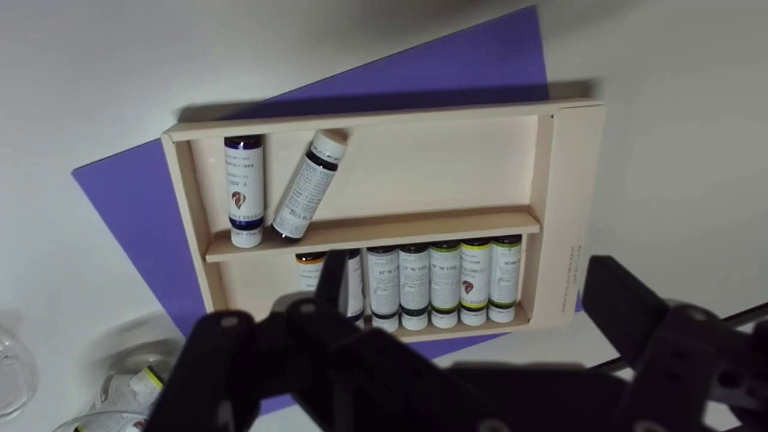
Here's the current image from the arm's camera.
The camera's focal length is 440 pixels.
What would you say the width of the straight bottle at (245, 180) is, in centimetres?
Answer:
~2.4 centimetres
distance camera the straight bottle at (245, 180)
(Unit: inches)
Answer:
~11.3 inches
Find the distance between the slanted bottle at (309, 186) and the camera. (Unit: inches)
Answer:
~11.7 inches
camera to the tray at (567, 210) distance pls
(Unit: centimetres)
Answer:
~32.1 centimetres
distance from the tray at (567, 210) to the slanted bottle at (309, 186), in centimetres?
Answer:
~18.6 centimetres
